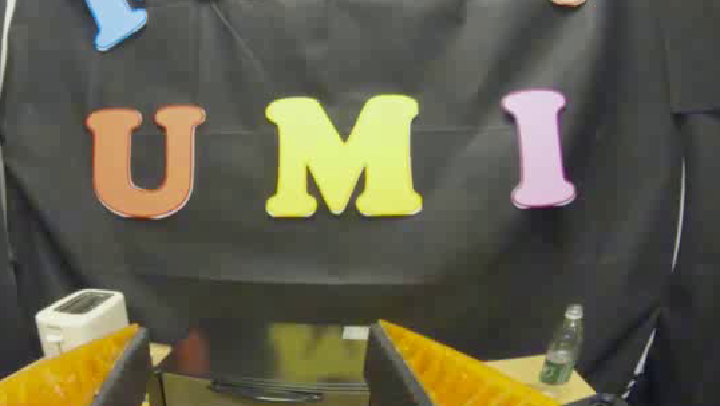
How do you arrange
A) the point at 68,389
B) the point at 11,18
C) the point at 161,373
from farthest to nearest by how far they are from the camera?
the point at 11,18 → the point at 161,373 → the point at 68,389

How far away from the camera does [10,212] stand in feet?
2.84

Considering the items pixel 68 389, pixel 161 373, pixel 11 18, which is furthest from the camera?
pixel 11 18

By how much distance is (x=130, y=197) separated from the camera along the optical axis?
0.92m

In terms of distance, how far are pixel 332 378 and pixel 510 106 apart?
0.78 meters

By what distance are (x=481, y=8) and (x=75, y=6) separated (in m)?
1.08

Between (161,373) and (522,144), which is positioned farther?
(522,144)

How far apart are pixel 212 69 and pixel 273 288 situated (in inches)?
24.00

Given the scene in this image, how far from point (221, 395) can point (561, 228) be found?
0.85 metres

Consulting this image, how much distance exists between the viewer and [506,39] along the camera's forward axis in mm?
968

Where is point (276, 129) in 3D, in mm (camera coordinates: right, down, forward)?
(-190, -193, 967)

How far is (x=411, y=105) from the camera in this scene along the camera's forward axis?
0.98 m

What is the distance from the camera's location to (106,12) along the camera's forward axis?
85.7cm

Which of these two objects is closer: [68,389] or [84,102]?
[68,389]

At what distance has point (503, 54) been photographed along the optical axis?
0.97 m

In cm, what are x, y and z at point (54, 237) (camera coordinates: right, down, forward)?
(-75.8, 11.9, 88.5)

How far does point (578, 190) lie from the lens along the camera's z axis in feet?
3.20

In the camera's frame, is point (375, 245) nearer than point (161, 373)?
No

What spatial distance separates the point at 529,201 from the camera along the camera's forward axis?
0.97 metres

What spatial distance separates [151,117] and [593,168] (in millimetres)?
1105

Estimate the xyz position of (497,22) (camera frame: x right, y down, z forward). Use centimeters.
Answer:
(37.3, -49.5, 96.7)

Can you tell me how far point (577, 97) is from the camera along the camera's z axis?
0.96 m

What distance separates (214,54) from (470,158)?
668 mm
